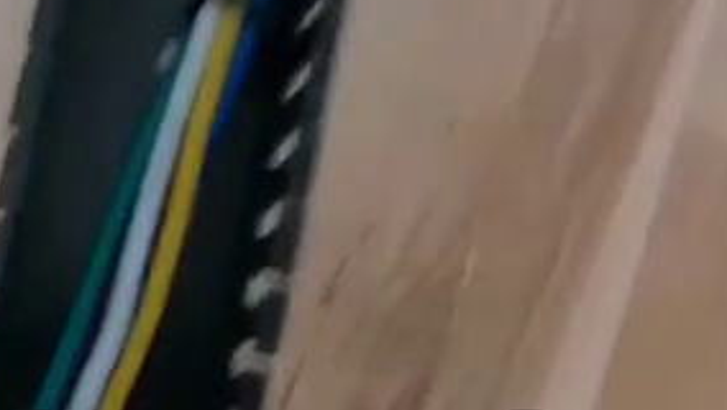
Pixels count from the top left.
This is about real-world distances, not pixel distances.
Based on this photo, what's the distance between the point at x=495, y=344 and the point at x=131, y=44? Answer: about 11.2 centimeters
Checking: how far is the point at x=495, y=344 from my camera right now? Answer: about 21.1 centimeters
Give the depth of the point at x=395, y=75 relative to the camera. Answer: about 20.8 centimeters
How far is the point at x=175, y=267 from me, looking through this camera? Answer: about 18.0 centimeters
